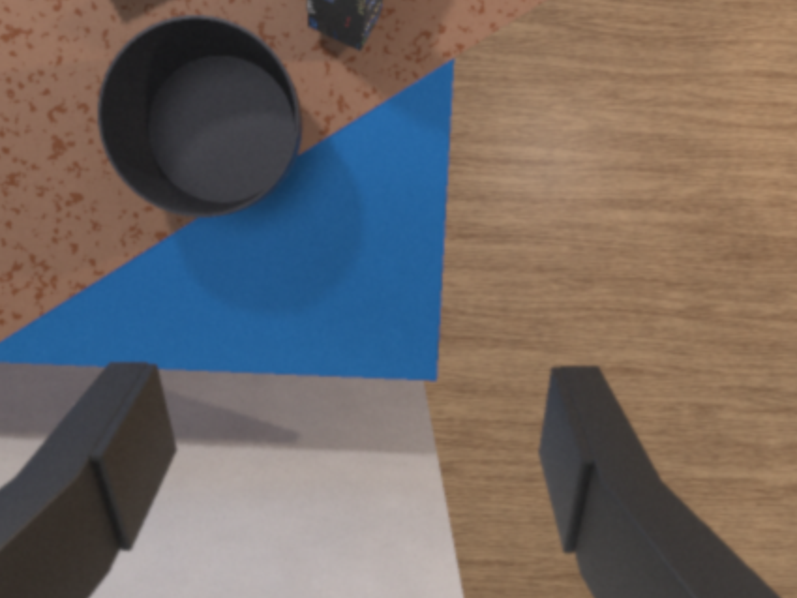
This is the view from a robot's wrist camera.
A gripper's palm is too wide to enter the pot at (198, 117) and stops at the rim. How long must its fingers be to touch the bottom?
~5.8 centimeters
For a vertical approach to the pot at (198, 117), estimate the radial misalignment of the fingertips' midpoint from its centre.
~17.3 centimeters
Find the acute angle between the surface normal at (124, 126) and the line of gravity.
~80°
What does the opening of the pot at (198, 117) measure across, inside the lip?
~13.8 centimeters
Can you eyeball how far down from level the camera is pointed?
~83°
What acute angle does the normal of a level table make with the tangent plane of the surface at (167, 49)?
~12°
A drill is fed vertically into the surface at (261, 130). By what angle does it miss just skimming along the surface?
~90°
